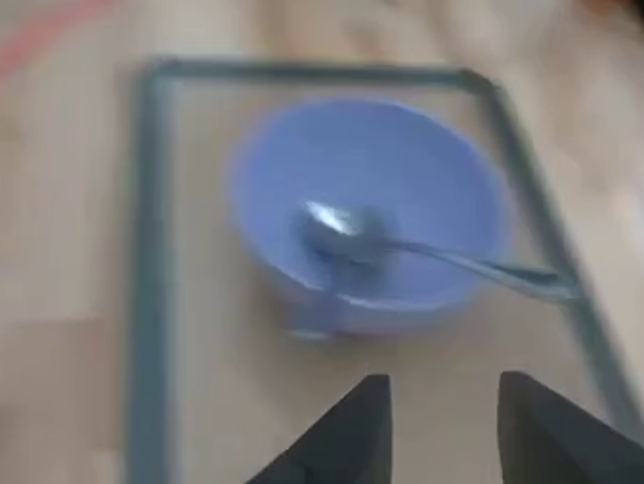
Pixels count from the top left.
Along the approach direction, how far is the metal spoon near (346, 232) past the fingertips?
1: 1077 millimetres
2: 270 millimetres
3: 135 millimetres
4: 539 millimetres
-> 2
distance from fingertips to the lavender bowl near (346, 152)?
1: 297 millimetres
2: 154 millimetres
-> 1
How much do the fingers need to go left or right to get in line with the metal spoon near (346, 232)?
1: 38 millimetres to the left
2: 38 millimetres to the right
-> 1
